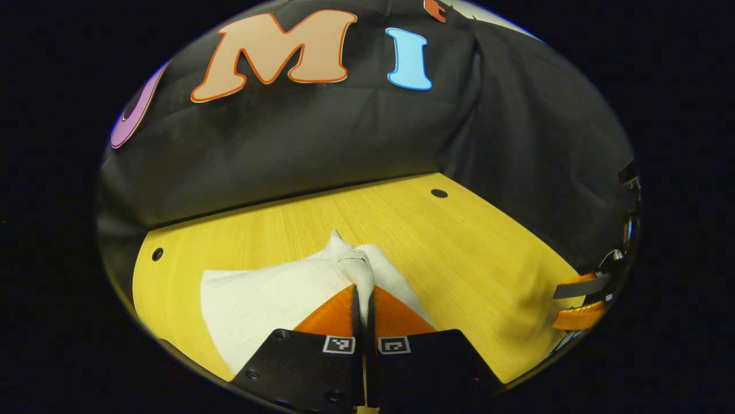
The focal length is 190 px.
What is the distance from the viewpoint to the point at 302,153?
1.288ft

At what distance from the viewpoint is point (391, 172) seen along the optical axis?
58.4 cm

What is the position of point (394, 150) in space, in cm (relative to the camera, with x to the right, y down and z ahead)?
(8.1, -20.7, 52.0)

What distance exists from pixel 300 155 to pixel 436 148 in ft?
1.62

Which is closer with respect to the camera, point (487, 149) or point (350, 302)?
point (350, 302)

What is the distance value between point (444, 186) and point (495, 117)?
1.566ft

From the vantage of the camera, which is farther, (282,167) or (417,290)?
(282,167)

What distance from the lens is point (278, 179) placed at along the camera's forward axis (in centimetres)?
40.4

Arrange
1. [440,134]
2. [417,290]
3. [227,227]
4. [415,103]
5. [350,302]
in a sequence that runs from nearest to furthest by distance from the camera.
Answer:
[350,302] < [417,290] < [227,227] < [415,103] < [440,134]

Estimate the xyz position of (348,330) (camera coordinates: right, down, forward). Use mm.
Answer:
(-10, 68, 74)

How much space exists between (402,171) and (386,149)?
130 millimetres

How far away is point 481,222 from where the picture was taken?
492 millimetres

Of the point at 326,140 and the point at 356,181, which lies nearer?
the point at 326,140

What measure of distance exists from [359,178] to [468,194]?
16.81 inches

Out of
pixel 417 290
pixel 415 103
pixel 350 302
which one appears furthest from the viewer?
pixel 415 103

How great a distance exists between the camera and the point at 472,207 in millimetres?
560

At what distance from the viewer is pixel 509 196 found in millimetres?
641

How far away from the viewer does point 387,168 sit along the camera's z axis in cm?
55.9

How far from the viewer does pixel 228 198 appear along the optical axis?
1.174ft

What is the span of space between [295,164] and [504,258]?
585 millimetres

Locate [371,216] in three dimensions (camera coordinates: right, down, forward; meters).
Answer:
(0.011, 0.015, 0.461)

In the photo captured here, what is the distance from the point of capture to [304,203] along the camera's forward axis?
468 mm

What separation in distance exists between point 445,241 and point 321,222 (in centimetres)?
30.0
